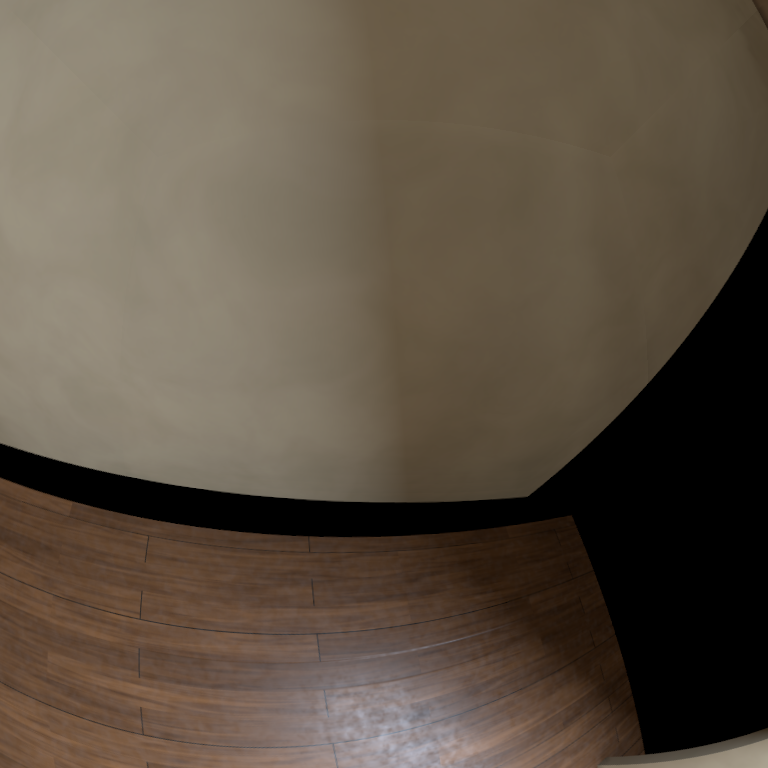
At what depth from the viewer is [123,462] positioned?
1.180 metres

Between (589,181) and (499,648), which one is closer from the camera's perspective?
(589,181)

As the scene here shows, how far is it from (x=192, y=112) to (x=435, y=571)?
1.963m

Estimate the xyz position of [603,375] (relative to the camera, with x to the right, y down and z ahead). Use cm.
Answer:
(96.4, -3.7, 125.9)

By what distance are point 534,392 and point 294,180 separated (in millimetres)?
1122

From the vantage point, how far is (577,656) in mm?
1284

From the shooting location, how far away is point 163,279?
68.8 centimetres

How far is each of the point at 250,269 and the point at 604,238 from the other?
99.0 cm

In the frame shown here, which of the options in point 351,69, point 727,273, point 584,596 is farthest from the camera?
point 584,596

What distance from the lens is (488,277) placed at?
84.9cm

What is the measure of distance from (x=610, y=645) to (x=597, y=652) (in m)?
0.156

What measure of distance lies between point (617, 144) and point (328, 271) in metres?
0.856

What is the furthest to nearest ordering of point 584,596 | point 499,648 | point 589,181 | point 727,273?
point 584,596, point 499,648, point 727,273, point 589,181

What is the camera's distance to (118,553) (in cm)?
100.3

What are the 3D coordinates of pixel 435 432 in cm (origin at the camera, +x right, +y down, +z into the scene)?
(20.6, 19.4, 132.6)

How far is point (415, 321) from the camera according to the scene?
92.2cm

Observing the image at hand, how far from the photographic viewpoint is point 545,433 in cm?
150.8

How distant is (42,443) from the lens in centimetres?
100.4

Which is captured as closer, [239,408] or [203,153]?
[203,153]

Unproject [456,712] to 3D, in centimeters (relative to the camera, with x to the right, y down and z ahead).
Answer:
(32.9, 148.9, 97.7)

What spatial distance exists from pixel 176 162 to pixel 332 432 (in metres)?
0.996

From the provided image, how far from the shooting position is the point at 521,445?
1.543 metres

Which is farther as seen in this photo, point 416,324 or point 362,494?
point 362,494
